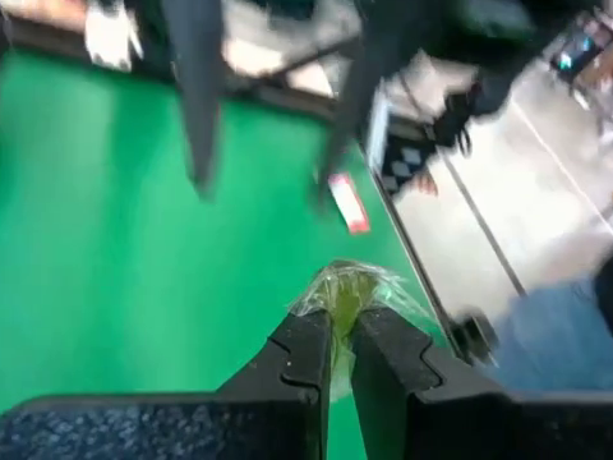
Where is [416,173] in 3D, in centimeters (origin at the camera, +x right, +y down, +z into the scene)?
(24.4, -12.6, 92.0)

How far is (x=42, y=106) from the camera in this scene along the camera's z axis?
18.69 inches

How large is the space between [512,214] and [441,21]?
9.688 ft

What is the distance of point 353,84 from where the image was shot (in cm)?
13.3

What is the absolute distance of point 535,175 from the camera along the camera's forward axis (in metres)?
3.34

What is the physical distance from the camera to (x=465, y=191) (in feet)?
8.73

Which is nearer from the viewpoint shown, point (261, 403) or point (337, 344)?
point (261, 403)

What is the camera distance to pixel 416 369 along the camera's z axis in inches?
2.54

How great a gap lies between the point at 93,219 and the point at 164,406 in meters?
0.44

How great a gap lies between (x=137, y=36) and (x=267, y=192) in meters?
0.29

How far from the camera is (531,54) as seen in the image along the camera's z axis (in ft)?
0.53

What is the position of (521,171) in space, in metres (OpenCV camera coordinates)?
(1.686, -0.455, 3.254)

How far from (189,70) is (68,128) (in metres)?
0.42

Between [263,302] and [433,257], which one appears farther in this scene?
[433,257]

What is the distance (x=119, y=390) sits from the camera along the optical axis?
1.105 feet

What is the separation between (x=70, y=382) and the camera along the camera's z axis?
32.4 cm

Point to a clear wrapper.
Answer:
(344,293)

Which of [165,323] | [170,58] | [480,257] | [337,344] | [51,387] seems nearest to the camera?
[337,344]
